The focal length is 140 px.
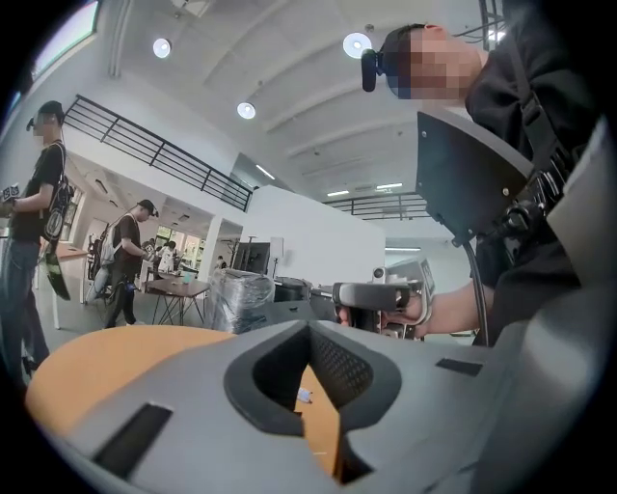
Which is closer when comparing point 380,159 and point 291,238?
point 291,238

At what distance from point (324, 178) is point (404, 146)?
4833 millimetres

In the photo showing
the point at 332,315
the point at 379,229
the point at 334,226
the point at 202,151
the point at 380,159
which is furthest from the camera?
the point at 380,159

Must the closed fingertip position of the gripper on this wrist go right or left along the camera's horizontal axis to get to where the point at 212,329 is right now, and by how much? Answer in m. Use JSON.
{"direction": "left", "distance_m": 1.305}

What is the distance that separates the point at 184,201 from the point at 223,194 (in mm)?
1472

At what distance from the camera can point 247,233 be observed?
544.5 centimetres

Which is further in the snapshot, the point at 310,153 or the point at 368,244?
the point at 310,153

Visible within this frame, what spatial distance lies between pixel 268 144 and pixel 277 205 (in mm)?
4063

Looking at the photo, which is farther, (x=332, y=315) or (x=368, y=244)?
(x=368, y=244)

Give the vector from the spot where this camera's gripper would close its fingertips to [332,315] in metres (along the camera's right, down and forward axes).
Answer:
(0.331, 0.986, 1.843)

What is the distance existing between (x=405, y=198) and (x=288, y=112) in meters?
5.863

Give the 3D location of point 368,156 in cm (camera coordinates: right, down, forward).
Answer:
(303.0, -440.2, 637.0)

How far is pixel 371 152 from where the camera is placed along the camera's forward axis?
6110 mm

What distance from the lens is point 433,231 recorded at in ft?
12.536

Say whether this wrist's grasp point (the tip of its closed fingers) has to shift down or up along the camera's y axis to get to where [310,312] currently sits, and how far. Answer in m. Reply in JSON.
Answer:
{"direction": "down", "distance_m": 0.761}

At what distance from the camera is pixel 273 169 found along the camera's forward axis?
7003 millimetres

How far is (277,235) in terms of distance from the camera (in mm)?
4536

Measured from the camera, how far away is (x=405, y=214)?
4758 millimetres

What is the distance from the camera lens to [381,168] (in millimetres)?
6860

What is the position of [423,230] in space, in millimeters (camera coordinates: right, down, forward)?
(3736, -452, 3985)

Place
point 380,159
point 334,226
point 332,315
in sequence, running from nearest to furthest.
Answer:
point 332,315
point 334,226
point 380,159

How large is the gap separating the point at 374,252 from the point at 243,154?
6.905m

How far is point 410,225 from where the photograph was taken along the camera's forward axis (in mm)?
4248

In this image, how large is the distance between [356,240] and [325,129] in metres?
5.521

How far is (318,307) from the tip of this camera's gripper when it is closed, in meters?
2.174

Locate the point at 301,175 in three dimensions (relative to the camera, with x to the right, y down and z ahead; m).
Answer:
(-0.458, -4.331, 8.596)

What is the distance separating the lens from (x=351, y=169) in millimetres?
7487
